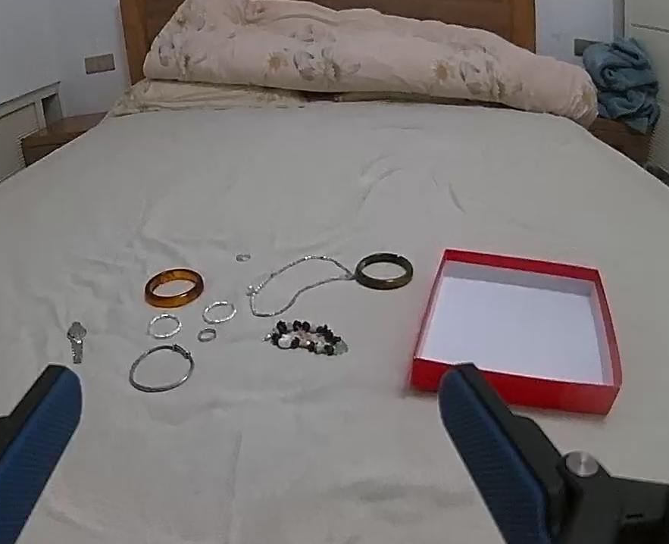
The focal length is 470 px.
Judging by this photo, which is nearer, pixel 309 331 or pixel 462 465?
pixel 462 465

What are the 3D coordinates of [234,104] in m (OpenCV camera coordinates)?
(-0.335, -0.574, 1.503)

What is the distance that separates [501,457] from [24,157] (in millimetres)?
2253

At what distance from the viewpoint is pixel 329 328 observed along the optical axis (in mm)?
496

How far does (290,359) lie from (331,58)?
1.241m

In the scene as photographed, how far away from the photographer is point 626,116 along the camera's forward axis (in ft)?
5.035

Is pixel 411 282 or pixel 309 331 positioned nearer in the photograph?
pixel 309 331

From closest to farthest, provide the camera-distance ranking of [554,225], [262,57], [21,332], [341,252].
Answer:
[21,332], [341,252], [554,225], [262,57]

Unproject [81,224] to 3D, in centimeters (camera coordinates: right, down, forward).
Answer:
(-45.1, -8.1, 74.5)

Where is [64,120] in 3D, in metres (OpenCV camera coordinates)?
(-1.300, -0.733, 1.910)

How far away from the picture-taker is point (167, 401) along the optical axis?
406 millimetres

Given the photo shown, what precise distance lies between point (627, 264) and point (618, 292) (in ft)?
0.311

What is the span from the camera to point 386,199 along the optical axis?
80.4 centimetres

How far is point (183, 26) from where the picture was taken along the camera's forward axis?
1.528 m

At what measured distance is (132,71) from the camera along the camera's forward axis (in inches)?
72.61

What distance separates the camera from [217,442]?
14.47 inches

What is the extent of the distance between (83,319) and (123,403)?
166 mm

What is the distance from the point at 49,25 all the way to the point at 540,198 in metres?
2.247

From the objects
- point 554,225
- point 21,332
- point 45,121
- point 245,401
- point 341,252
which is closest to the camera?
point 245,401

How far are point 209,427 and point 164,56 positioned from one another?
5.000 ft

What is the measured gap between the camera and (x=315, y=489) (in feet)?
1.087

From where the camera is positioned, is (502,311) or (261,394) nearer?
(261,394)

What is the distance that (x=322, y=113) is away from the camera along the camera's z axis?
1397 mm
